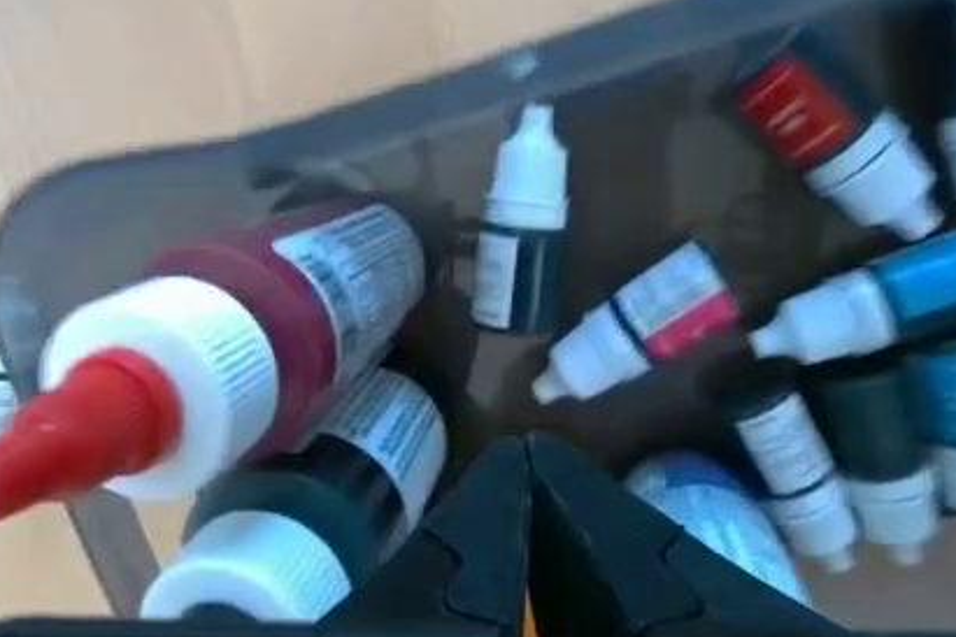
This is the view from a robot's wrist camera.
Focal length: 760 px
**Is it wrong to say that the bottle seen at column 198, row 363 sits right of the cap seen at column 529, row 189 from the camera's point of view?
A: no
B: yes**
B

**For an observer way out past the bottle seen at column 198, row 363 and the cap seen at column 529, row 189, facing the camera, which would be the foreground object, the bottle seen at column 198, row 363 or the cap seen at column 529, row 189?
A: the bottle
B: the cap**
B

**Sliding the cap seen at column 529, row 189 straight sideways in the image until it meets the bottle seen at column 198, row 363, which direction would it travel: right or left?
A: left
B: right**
A

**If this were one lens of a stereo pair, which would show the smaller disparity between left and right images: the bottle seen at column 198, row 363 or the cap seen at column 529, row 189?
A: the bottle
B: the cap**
B

